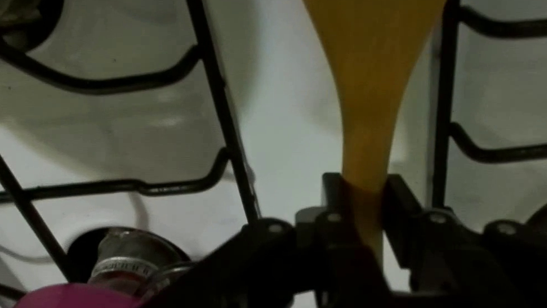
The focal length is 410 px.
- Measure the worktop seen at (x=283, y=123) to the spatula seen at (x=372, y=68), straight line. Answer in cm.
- 8.5 cm
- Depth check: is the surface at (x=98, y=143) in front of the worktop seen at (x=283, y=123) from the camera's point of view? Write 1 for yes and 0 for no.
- 0
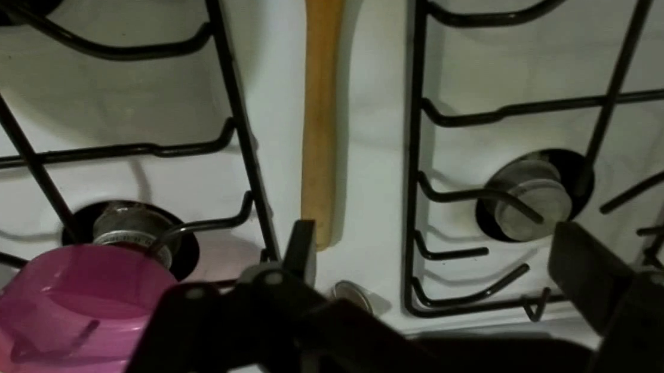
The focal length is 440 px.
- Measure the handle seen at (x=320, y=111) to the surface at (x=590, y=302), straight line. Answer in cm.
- 17.5 cm
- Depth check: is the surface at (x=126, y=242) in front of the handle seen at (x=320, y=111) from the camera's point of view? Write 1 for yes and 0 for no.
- 0
